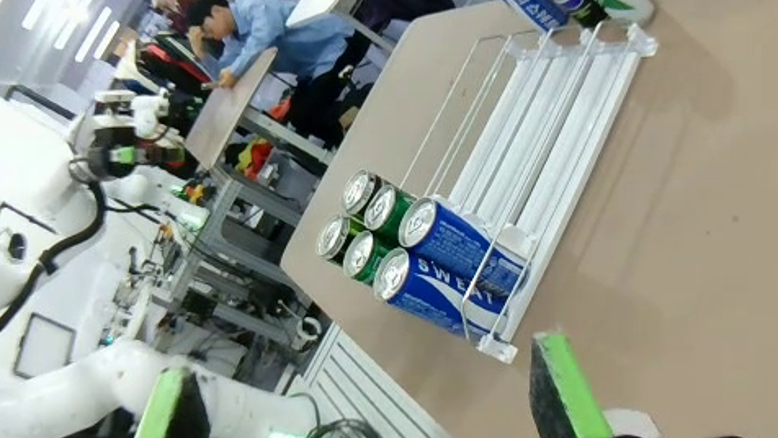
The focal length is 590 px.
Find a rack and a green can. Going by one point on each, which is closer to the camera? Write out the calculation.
Rack: at (515, 164), depth ~ 70.3 cm
Green can: at (384, 213), depth ~ 61.2 cm
Comparison: 61.2 < 70.3
Closer to the camera: green can
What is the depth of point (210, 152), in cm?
257.8
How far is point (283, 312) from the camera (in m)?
2.897
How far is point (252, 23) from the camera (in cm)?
264.7
